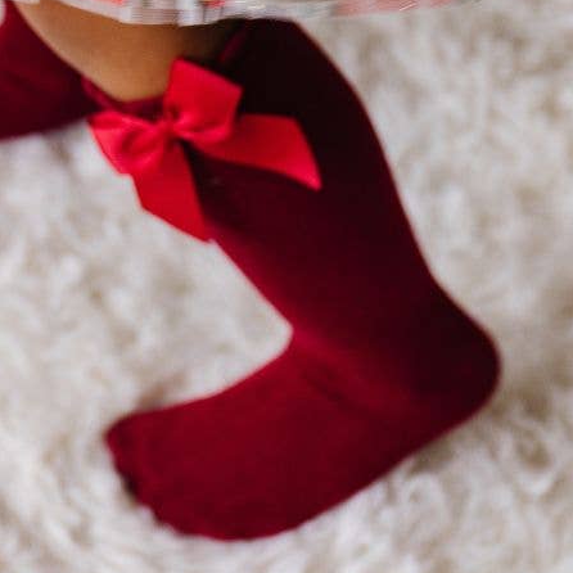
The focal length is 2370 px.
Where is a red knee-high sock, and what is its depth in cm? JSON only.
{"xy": [310, 274], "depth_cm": 97.7}
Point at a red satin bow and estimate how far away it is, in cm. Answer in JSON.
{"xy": [202, 129], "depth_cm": 93.3}
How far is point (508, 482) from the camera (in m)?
1.07
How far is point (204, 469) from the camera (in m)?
1.06
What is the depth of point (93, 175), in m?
1.18
